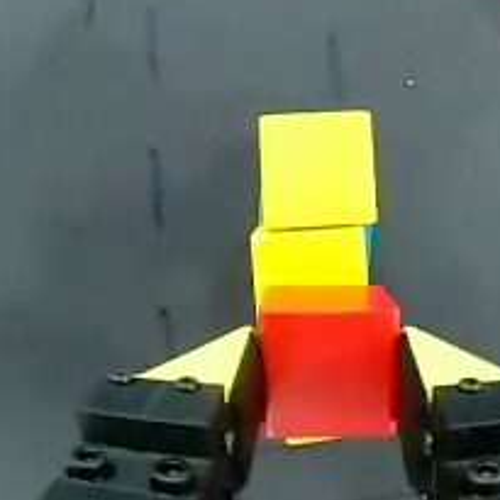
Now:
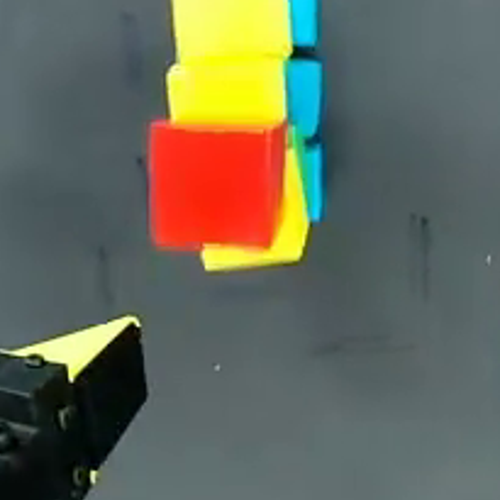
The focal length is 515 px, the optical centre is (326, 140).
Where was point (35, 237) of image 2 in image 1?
[35, 379]
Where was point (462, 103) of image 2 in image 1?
[497, 253]
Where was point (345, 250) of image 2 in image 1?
hidden
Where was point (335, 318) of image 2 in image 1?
[366, 469]
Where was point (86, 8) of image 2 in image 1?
[107, 140]
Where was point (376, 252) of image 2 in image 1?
hidden
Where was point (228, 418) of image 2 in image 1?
out of view
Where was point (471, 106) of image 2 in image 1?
out of view
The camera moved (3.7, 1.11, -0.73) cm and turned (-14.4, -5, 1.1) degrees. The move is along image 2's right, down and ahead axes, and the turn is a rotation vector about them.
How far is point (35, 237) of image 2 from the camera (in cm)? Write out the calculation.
Same point in image 1: (35, 379)
Lens distortion: too large to triangulate
Depth by eye ≈ 24.4 cm
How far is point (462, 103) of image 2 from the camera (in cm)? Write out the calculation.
Same point in image 1: (497, 253)
Lens distortion: too large to triangulate
Depth by eye ≈ 23.2 cm
